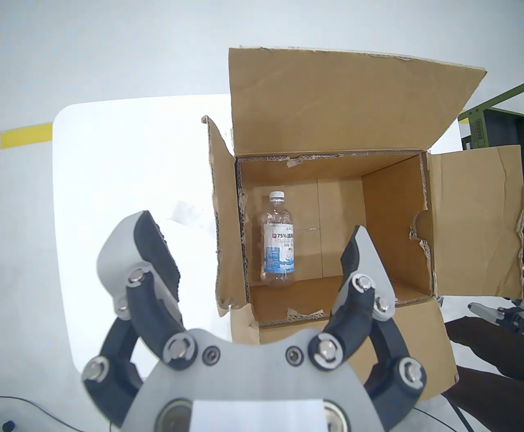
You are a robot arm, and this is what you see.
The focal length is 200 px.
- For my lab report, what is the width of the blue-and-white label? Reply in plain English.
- In reality, the blue-and-white label is 0.055 m wide.
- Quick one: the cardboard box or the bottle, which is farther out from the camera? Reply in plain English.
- Out of the bottle and the cardboard box, the one further from the camera is the bottle.
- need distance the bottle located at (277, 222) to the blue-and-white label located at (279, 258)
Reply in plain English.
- The distance from the bottle located at (277, 222) to the blue-and-white label located at (279, 258) is 0.068 m.
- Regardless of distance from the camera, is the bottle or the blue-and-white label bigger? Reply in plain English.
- By real-world size, the winner out of the bottle and the blue-and-white label is the bottle.
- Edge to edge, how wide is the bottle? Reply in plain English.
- The real width of the bottle is roughly 0.058 m.
